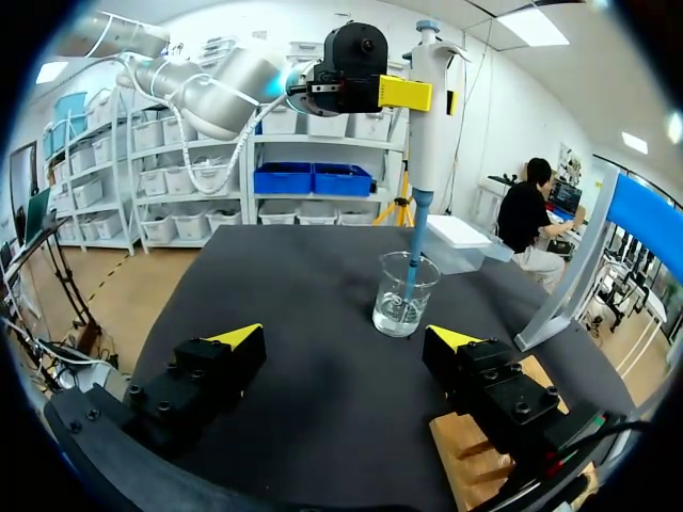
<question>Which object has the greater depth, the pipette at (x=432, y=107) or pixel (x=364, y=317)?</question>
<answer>pixel (x=364, y=317)</answer>
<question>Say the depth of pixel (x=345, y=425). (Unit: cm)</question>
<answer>14.8 cm</answer>
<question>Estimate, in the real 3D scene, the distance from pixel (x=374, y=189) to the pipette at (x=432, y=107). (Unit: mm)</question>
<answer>1678 mm</answer>
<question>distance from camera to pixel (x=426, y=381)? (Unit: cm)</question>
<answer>19.0 cm</answer>
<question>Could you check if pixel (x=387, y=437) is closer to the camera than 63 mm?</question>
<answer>nope</answer>
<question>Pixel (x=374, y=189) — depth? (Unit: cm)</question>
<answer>175.8 cm</answer>
